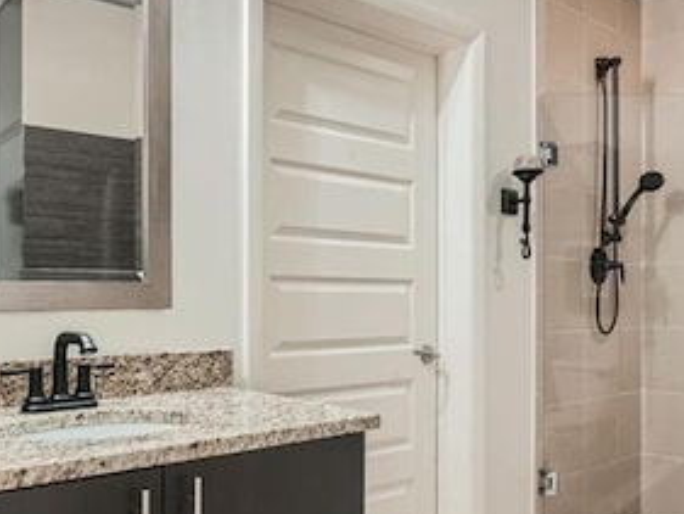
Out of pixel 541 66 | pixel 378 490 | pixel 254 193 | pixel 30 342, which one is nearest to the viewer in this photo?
pixel 30 342

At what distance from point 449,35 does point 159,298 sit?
1523 mm

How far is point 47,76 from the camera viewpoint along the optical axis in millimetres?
1756

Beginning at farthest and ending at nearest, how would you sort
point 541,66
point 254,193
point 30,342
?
1. point 541,66
2. point 254,193
3. point 30,342

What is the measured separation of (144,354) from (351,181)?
3.46 feet

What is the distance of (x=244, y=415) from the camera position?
1532mm

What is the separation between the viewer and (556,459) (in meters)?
3.04

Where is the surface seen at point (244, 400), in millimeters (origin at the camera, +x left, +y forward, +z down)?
(240, 1750, 353)

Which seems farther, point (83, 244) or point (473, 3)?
point (473, 3)

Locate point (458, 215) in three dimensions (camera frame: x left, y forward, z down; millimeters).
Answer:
(-436, 2756, -151)

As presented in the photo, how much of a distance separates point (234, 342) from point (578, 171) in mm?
1873

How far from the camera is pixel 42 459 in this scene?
1120mm

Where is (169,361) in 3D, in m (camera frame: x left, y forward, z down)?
(0.45, 1.86, 0.27)

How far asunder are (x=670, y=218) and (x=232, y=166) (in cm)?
219

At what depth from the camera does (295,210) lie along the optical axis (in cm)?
239

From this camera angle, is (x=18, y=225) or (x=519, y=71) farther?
(x=519, y=71)

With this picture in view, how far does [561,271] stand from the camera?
10.2 ft

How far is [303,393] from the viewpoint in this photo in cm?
237

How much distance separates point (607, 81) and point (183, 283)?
2363 mm

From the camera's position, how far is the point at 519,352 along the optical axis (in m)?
2.90

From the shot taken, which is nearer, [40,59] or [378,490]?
[40,59]

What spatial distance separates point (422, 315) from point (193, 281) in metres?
1.10

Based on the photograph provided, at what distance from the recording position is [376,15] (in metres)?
2.52
